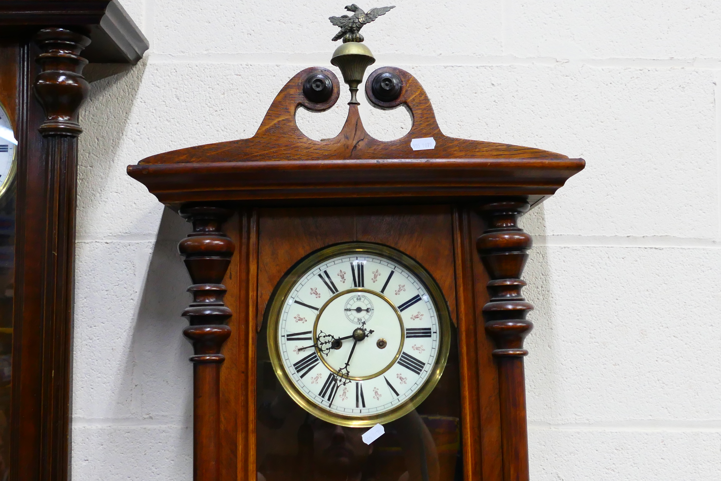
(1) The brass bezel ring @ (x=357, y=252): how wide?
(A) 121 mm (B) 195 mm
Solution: (B)
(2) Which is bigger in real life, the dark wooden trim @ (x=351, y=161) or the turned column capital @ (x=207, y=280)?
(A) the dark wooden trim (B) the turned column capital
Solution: (A)
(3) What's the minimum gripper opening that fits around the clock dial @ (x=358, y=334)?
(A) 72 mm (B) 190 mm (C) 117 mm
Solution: (B)
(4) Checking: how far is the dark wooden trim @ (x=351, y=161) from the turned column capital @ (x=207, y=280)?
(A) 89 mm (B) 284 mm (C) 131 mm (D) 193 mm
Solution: (D)
